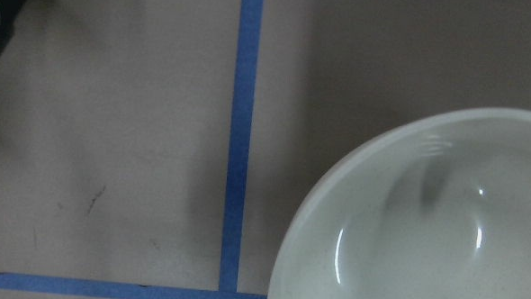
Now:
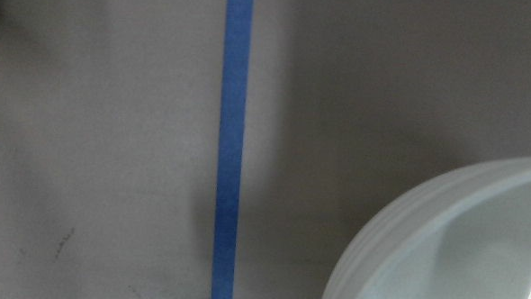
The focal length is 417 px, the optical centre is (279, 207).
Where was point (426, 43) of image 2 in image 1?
[407, 33]
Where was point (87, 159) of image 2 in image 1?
[120, 126]
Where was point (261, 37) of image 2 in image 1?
[269, 25]
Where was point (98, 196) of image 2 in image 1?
[127, 159]
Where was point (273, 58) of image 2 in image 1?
[279, 43]
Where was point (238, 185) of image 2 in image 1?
[247, 152]
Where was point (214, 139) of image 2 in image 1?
[228, 111]
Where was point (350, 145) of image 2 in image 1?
[343, 119]
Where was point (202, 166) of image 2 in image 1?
[216, 134]
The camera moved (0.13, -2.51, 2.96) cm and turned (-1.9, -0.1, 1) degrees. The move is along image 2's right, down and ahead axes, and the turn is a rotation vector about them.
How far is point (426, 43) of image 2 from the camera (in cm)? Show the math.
Match in image 1: (407, 33)
Lens distortion: small
Corrected for the turn = (407, 33) rotated by (1.9, 0.1, -1) degrees = (406, 14)
Disparity in y = 14 - 43 = -29 px
Pixels from centre = 14 - 207 = -193 px
Depth = (focal length · move down - pixels from centre · move ahead) / disparity = (417 · (-2.51) - (-193) · 2.96) / (-29) = (-1046.67 - (-571.28)) / (-29) = -475.39 / (-29) = 16.4 cm
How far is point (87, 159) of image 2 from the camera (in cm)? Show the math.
Match in image 1: (120, 126)
Lens distortion: small
Corrected for the turn = (120, 126) rotated by (1.9, 0.1, -1) degrees = (118, 114)
Disparity in y = 114 - 159 = -45 px
Pixels from centre = 114 - 207 = -93 px
Depth = (focal length · move down - pixels from centre · move ahead) / disparity = (417 · (-2.51) - (-93) · 2.96) / (-45) = (-1046.67 - (-275.28)) / (-45) = -771.39 / (-45) = 17.1 cm
